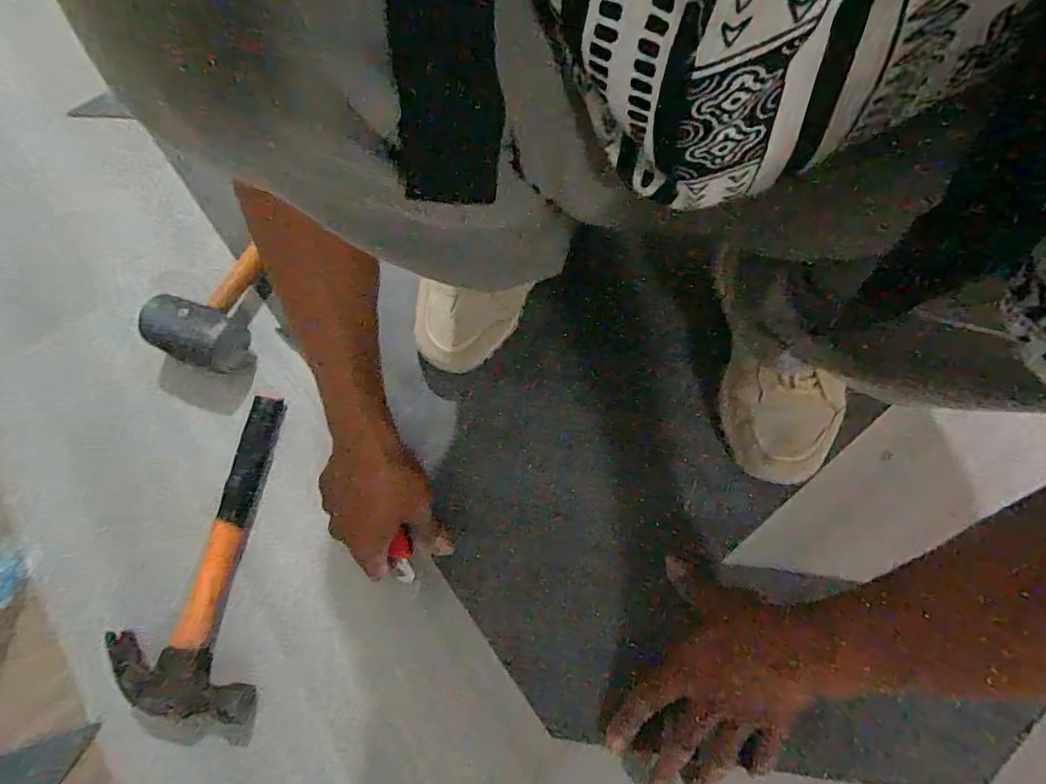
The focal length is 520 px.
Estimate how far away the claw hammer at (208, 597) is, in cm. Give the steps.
Opposite edges: (256, 396), (220, 723)
True size across the line of sight: about 30.2 cm
Size in pixels = sqrt((256 - 220)^2 + (723 - 396)^2) = 329 px
Depth = focal length * true size / size in pixels = 520 * 30.2 / 329 = 47.7 cm
